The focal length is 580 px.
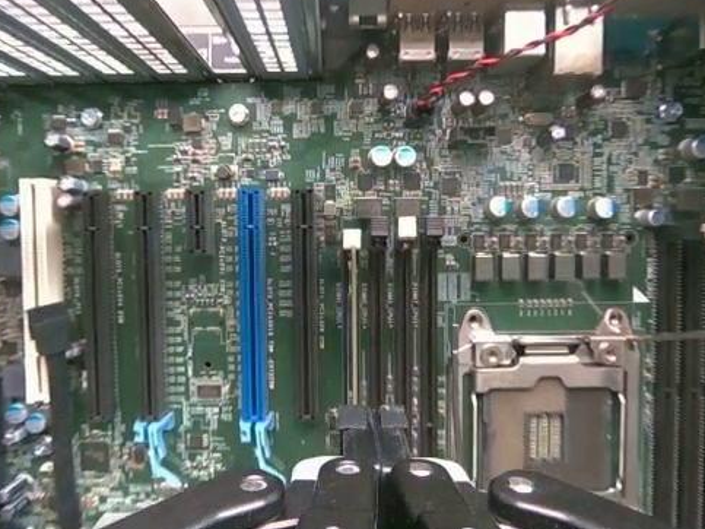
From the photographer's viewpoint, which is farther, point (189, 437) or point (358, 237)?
point (189, 437)

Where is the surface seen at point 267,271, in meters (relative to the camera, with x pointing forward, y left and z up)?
(0.229, 0.034, -0.003)

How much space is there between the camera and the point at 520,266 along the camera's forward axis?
22.9cm

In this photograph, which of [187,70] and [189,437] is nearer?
[187,70]

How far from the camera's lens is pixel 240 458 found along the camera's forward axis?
0.23 m

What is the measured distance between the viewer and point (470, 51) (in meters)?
0.21

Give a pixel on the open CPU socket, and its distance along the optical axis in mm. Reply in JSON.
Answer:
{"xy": [543, 418], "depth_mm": 234}

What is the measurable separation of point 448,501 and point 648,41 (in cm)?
20.4

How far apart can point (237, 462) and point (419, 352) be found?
87 mm

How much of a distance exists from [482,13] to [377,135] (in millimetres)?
58

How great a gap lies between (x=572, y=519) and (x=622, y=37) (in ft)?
0.63

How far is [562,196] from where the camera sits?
9.05 inches

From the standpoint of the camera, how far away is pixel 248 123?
0.23 meters

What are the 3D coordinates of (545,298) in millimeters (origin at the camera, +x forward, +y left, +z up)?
(233, -77, -14)

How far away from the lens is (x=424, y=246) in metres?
0.23

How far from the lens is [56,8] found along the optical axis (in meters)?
0.14

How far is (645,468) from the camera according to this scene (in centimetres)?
23.9
